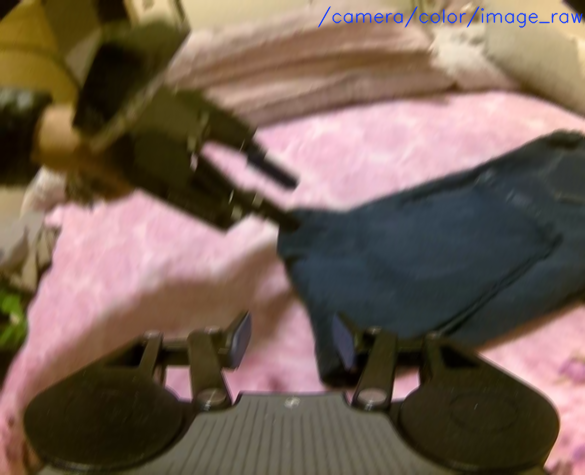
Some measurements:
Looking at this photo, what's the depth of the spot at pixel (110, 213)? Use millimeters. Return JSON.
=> {"answer_mm": 472}
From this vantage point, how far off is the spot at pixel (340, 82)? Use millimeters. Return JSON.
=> {"answer_mm": 539}
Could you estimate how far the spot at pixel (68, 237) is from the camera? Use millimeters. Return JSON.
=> {"answer_mm": 468}
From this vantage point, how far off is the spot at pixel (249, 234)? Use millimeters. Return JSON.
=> {"answer_mm": 312}
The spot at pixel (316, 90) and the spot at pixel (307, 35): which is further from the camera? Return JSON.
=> {"answer": "spot at pixel (316, 90)"}
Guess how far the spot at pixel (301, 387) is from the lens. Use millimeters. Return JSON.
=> {"answer_mm": 176}
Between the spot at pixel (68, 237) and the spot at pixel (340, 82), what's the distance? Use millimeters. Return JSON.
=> {"answer_mm": 728}
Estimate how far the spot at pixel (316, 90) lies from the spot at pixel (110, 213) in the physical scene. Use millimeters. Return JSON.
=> {"answer_mm": 533}
